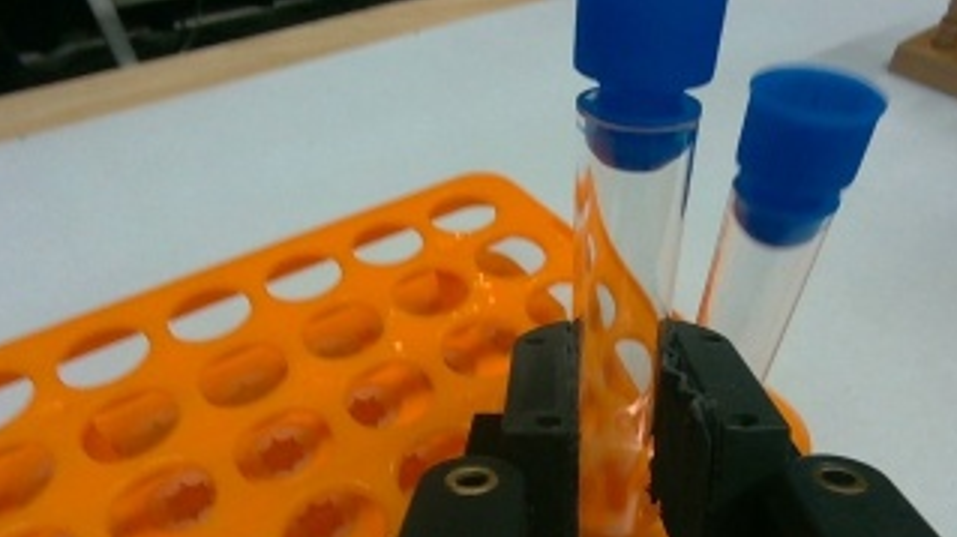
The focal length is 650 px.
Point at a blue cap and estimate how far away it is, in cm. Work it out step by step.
Position in the image: (814, 112)
Edge pixels: (790, 244), (823, 70)
Size in the image = √((823 - 790)² + (244 - 70)²) = 177 px
Actual size ≈ 2.2 cm
Distance = focal length × actual size / size in the image = 650 × 2.2 / 177 = 8.1 cm
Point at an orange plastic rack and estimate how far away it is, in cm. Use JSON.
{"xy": [211, 427], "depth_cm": 12.7}
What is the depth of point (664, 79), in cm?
6.1
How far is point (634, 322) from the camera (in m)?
0.08
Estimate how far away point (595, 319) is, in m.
0.08
